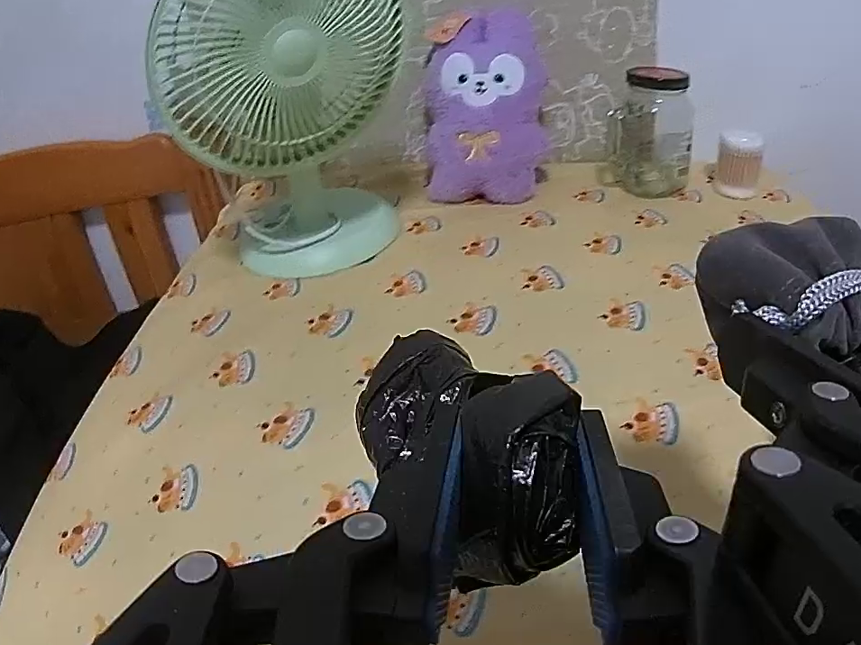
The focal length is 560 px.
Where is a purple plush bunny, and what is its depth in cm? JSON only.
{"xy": [485, 81], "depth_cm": 57.6}
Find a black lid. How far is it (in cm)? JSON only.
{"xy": [645, 77], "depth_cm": 56.3}
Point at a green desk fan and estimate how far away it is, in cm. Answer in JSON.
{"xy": [279, 29], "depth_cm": 34.3}
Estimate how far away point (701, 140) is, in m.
0.721
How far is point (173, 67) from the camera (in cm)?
32.9
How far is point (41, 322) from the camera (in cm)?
61.2
